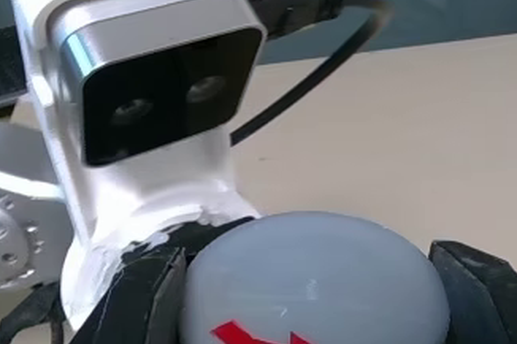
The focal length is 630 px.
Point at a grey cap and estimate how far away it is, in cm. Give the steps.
Location: (316, 321)
Opposite edges: (184, 306), (443, 339)
Size in pixels = sqrt((443 - 184)^2 + (339 - 306)^2) = 261 px
Actual size: about 4.7 cm
Depth = focal length * actual size / size in pixels = 630 * 4.7 / 261 = 11.3 cm
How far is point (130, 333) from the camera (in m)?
0.095
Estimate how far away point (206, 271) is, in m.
0.124
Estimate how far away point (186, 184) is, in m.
0.204
